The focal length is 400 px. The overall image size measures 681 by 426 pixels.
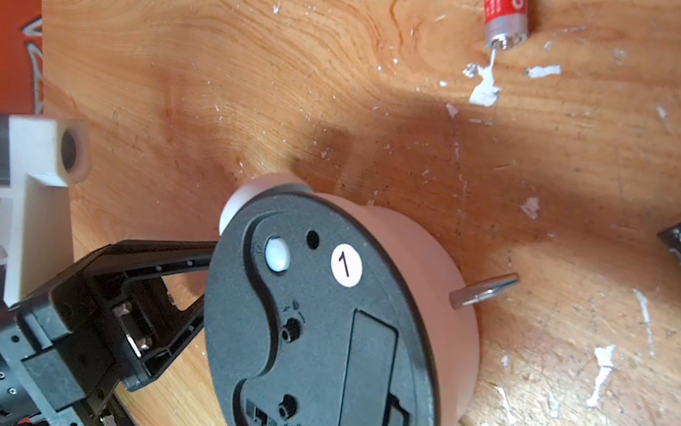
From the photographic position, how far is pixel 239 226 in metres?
0.16

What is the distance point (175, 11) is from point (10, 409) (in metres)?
0.25

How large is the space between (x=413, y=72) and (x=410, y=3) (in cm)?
2.6

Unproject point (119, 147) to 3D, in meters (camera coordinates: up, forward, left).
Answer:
(0.055, 0.375, 0.200)

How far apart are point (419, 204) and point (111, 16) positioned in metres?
0.34

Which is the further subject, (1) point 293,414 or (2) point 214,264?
(2) point 214,264

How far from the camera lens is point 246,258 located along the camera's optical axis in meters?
0.16

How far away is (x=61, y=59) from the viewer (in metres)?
0.46

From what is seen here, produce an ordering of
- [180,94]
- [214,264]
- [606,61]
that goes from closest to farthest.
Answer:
[606,61] < [214,264] < [180,94]

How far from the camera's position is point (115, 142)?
379 mm

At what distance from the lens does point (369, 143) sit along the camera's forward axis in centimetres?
18.5

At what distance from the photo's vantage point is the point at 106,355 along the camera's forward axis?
7.90 inches

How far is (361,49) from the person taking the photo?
0.18m

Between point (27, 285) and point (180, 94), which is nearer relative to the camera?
point (27, 285)

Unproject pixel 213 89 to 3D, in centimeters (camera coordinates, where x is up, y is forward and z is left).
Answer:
(7.5, 26.8, 8.2)

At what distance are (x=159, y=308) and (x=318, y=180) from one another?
0.11 metres

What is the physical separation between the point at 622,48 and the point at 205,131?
238 millimetres

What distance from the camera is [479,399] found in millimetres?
156

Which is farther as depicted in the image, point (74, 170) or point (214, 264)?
point (74, 170)

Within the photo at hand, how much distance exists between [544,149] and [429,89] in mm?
51

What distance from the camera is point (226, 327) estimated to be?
17.0 centimetres

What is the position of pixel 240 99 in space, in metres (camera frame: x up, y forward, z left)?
(0.064, 0.249, 0.060)

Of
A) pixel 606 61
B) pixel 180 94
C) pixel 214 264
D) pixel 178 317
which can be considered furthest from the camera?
pixel 180 94
